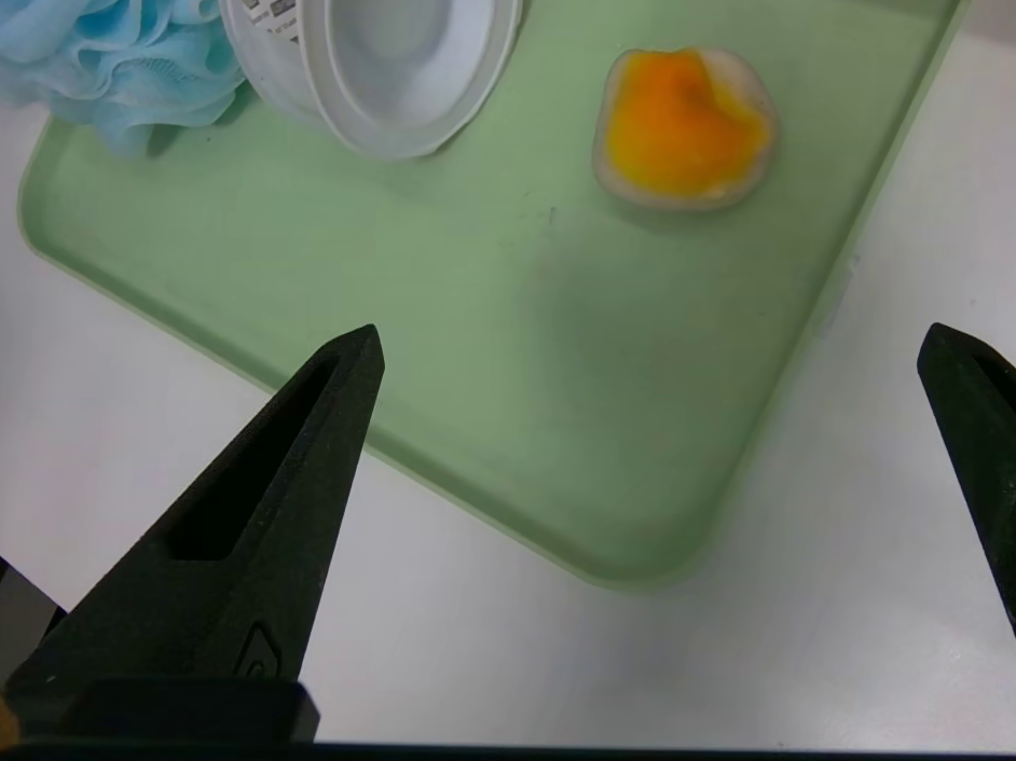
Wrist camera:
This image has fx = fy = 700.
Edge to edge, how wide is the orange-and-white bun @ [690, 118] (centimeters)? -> 6.0
